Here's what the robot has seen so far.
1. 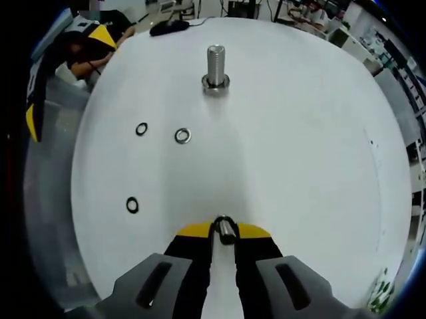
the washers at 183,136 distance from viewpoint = 15.3 cm
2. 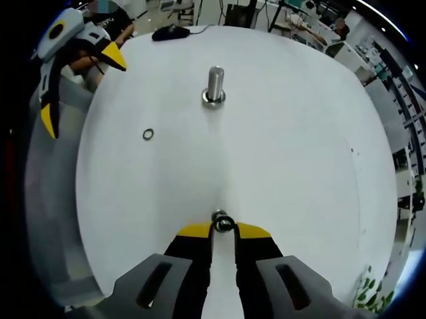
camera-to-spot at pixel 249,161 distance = 18.8 cm
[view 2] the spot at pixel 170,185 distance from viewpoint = 17.0 cm
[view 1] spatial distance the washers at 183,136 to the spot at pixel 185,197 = 6.6 cm
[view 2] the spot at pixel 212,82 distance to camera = 15.8 cm
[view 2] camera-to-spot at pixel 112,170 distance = 16.5 cm
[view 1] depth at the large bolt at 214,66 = 12.6 cm
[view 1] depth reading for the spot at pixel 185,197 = 13.6 cm
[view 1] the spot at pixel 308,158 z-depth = 14.8 cm
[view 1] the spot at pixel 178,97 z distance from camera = 16.7 cm
